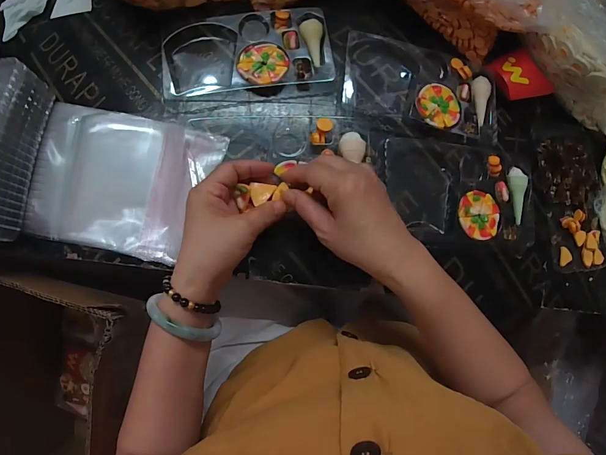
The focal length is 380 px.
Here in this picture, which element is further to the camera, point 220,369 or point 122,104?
point 220,369

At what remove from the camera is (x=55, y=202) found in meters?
0.376

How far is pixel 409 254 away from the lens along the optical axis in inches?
11.87

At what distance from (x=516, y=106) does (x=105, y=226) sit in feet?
1.780

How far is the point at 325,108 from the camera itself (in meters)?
0.418

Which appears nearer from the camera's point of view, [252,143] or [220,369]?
[252,143]

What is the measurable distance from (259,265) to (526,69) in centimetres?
43.5

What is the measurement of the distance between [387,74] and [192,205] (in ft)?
0.948

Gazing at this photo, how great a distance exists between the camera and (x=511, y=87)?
1.369 ft

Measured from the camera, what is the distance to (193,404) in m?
0.309

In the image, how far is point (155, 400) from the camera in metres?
0.290

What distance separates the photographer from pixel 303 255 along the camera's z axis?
39.5 cm

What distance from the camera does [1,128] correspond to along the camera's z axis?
0.299 m

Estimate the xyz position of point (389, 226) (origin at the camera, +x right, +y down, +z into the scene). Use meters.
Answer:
(0.070, -0.002, 0.300)

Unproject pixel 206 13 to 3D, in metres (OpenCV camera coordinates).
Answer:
(-0.119, -0.286, 0.425)

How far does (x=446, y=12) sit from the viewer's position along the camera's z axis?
15.85 inches

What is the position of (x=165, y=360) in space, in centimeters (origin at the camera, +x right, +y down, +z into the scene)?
(-11.9, 11.3, 29.5)

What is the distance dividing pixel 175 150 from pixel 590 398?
101.5 centimetres

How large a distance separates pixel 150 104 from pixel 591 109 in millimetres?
587

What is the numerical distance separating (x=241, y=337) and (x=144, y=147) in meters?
0.271
